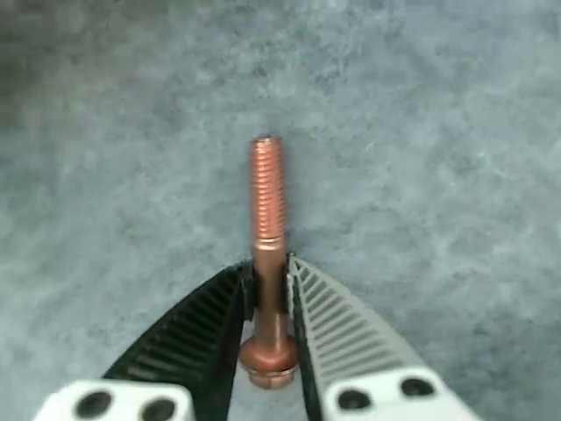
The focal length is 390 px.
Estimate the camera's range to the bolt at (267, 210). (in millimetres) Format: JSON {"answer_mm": 112}
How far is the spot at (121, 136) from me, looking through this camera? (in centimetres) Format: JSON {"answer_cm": 11.2}
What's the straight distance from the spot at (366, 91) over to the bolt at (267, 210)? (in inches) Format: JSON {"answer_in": 1.6}
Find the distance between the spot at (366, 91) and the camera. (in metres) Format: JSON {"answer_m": 0.105}
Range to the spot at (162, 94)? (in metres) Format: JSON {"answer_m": 0.108}
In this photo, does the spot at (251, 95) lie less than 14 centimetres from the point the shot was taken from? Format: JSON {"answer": true}
